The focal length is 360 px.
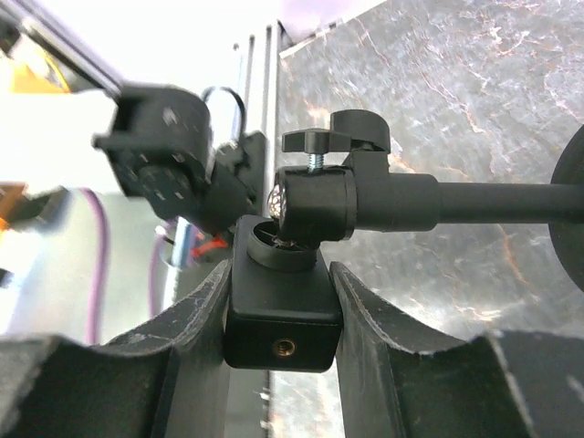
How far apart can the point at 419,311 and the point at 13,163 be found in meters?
0.30

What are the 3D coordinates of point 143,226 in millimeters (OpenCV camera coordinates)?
(-188, 9, 456)

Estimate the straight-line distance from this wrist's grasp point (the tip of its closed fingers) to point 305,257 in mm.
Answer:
25

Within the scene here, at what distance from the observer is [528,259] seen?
0.729 ft

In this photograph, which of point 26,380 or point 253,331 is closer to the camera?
point 26,380

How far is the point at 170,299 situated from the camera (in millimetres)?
367

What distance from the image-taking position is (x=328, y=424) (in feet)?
0.79

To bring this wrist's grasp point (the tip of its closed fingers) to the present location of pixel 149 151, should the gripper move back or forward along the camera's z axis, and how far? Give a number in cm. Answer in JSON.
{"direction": "forward", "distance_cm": 8.9}

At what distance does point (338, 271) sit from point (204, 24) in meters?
0.51

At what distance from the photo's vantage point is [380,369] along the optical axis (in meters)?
0.07

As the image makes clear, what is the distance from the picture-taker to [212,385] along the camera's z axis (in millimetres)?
97

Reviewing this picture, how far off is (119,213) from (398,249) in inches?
15.64

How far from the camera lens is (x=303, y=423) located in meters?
0.25

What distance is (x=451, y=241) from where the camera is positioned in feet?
0.83

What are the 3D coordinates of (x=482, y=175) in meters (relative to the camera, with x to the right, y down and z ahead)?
(0.141, -0.032, 0.261)

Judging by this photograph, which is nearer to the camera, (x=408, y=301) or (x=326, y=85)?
(x=408, y=301)

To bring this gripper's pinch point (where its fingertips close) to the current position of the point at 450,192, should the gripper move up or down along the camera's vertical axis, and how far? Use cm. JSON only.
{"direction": "up", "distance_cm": 3.1}

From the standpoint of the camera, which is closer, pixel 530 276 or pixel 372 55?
pixel 530 276

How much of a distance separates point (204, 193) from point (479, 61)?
0.26m

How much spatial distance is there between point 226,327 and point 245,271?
21mm

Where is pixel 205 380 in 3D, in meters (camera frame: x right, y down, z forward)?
(-0.022, 0.041, 0.090)

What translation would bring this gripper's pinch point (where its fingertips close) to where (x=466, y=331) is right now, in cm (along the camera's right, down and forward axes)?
(11.3, 5.0, 7.3)

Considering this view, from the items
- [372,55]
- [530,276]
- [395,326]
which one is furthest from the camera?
[372,55]

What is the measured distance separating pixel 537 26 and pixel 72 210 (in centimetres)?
64.9

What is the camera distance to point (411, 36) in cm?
36.3

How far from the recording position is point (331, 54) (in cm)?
41.7

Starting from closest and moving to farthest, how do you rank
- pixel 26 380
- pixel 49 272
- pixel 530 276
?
pixel 26 380, pixel 530 276, pixel 49 272
